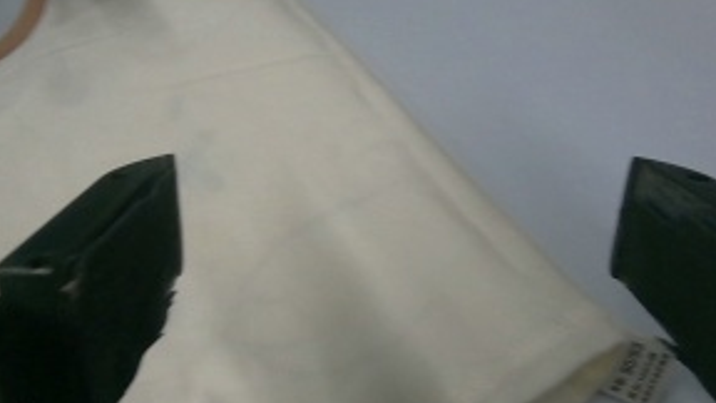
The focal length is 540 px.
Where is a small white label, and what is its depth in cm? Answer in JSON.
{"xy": [637, 381], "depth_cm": 13.6}
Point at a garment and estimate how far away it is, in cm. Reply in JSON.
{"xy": [381, 332], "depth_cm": 15.2}
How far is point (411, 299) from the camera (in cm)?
15.6
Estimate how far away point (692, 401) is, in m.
0.132
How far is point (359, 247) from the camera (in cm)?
16.9
